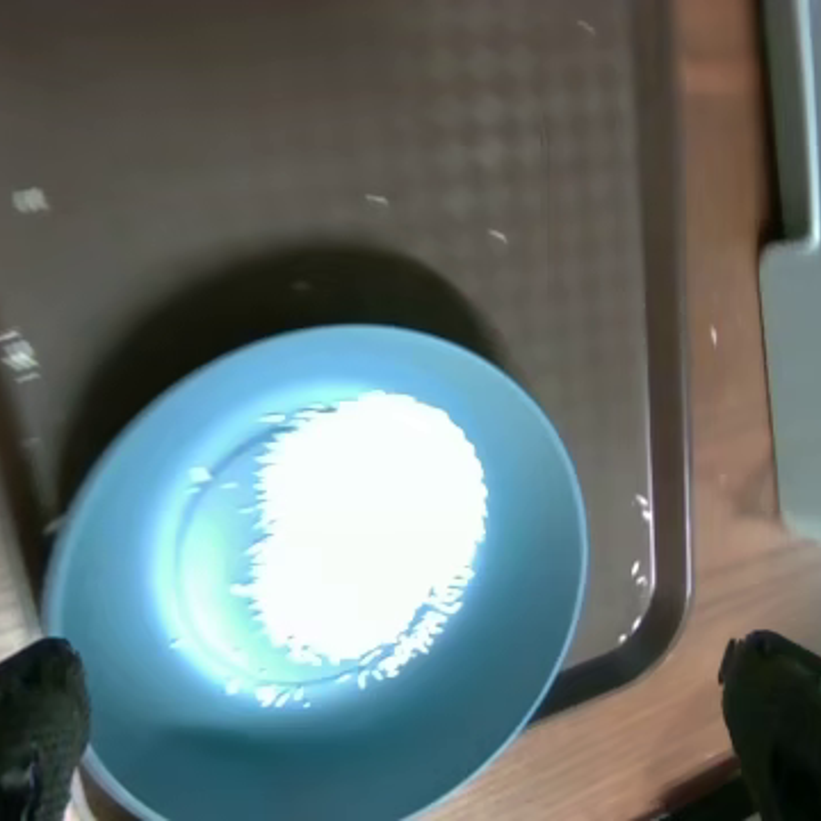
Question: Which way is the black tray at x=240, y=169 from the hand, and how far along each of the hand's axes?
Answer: left by 0.06 m / up by 0.03 m / forward by 0.21 m

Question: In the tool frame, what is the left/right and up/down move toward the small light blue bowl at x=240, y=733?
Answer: left by 0.06 m / down by 0.18 m

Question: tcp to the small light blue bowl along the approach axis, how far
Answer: 0.14 m

